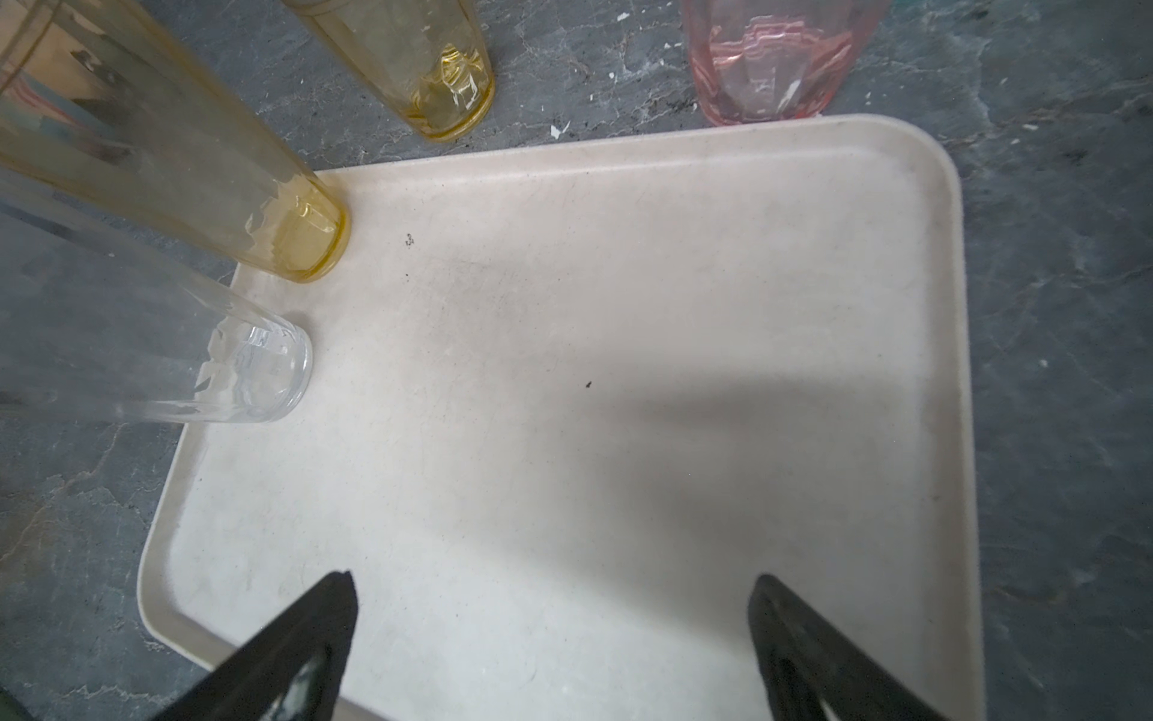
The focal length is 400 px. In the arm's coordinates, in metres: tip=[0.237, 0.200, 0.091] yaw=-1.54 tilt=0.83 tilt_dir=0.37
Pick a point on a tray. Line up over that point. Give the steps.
Tray: pixel (638, 394)
Where the gripper would land: (612, 550)
Error right in the image ≈ 0.015 m
Error up in the image ≈ 0.059 m
Image right, in the arm's axes = (cos(yaw), sin(yaw)) = (cos(-1.54), sin(-1.54)) = (0.031, -1.000)
Image up, in the arm's axes = (-sin(yaw), cos(yaw)) = (1.000, 0.031)
Move = error right × image right + error up × image up = 0.015 × (0.031, -1.000) + 0.059 × (1.000, 0.031) = (0.059, -0.013) m
New position = tip + move = (0.237, 0.200) + (0.059, -0.013) = (0.296, 0.187) m
Distance to move = √(0.059² + (-0.013)²) = 0.060 m
Lined up to begin with (within 0.02 m)? 0.060 ≥ 0.02, so no
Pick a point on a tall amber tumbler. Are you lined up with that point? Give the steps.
Tall amber tumbler: pixel (122, 124)
Where the gripper would land: (612, 550)
Error right in the image ≈ -0.163 m
Error up in the image ≈ 0.150 m
Image right, in the arm's axes = (cos(yaw), sin(yaw)) = (cos(-1.54), sin(-1.54)) = (0.031, -1.000)
Image up, in the arm's axes = (-sin(yaw), cos(yaw)) = (1.000, 0.031)
Move = error right × image right + error up × image up = -0.163 × (0.031, -1.000) + 0.150 × (1.000, 0.031) = (0.145, 0.168) m
New position = tip + move = (0.237, 0.200) + (0.145, 0.168) = (0.382, 0.368) m
Distance to move = √(0.145² + 0.168²) = 0.222 m
Lined up (within 0.02 m)? 0.222 ≥ 0.02, so no
